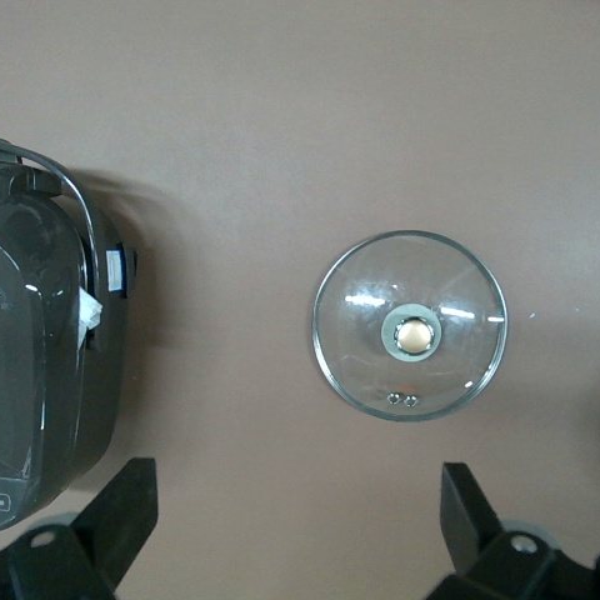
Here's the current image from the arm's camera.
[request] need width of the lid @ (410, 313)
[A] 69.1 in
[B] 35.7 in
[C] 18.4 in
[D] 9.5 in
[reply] D
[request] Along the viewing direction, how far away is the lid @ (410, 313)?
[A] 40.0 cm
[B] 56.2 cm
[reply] B
